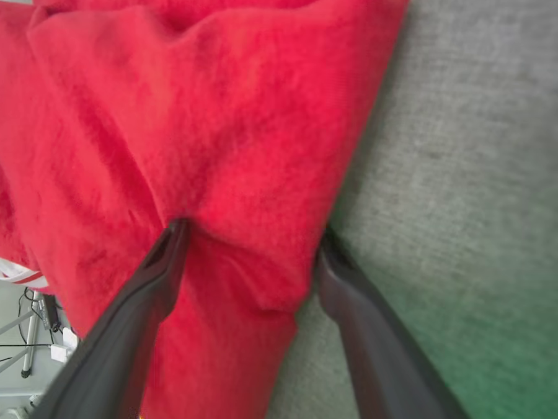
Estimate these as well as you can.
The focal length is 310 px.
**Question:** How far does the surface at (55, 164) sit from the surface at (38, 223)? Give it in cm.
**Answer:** 3.0 cm

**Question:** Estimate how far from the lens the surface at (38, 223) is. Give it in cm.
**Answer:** 12.7 cm

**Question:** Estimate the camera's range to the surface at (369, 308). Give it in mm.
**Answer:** 72 mm

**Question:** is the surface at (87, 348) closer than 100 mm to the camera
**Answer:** yes

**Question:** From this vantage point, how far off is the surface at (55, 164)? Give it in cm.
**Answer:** 12.0 cm

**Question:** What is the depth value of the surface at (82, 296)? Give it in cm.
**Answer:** 12.0 cm

